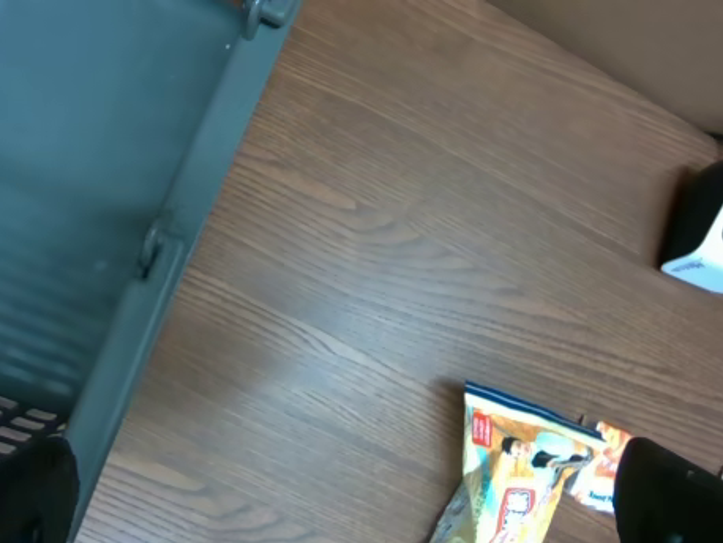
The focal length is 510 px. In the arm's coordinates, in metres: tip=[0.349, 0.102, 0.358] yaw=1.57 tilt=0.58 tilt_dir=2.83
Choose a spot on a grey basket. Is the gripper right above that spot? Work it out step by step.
Grey basket: pixel (30, 155)
Spot straight below the gripper: (255, 362)
Gap right in the image ≈ -0.193 m
Gap up in the image ≈ 0.174 m
Image right, in the arm's axes = (cos(yaw), sin(yaw)) = (cos(1.57), sin(1.57)) = (0.001, 1.000)
Image up, in the arm's axes = (-sin(yaw), cos(yaw)) = (-1.000, 0.001)
Move = gap right × image right + gap up × image up = -0.193 × (0.001, 1.000) + 0.174 × (-1.000, 0.001) = (-0.174, -0.193) m
Target = tip + move = (0.349, 0.102) + (-0.174, -0.193) = (0.175, -0.091) m
Length of the move = √((-0.174)² + (-0.193)²) = 0.260 m
Lined up (within 0.02 m)? 0.260 ≥ 0.02, so no
